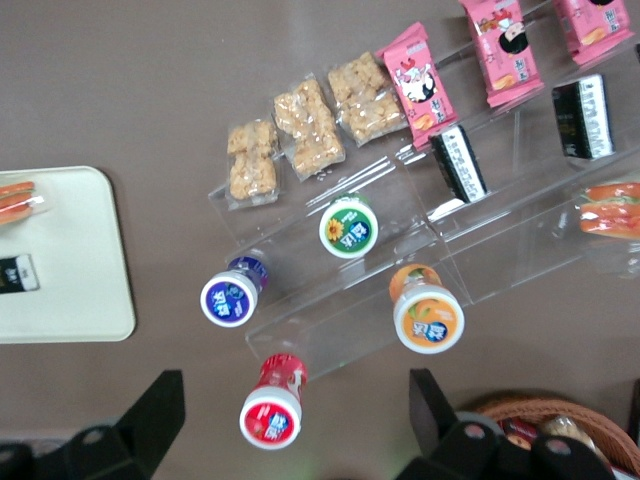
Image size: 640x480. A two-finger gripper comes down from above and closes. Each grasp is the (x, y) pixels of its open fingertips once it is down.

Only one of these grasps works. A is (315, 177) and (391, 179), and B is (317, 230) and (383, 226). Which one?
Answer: B

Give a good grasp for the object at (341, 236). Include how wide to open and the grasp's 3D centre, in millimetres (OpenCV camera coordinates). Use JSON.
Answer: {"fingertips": [[313, 220], [387, 225]], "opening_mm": 75, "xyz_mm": [26, -18, 390]}

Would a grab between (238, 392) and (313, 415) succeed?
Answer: Yes

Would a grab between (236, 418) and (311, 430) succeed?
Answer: Yes

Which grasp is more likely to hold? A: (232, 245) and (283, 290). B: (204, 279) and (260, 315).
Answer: B

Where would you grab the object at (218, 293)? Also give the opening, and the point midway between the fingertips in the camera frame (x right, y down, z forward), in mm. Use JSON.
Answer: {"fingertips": [[209, 269], [263, 314]], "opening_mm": 76, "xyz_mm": [-94, 55, 414]}

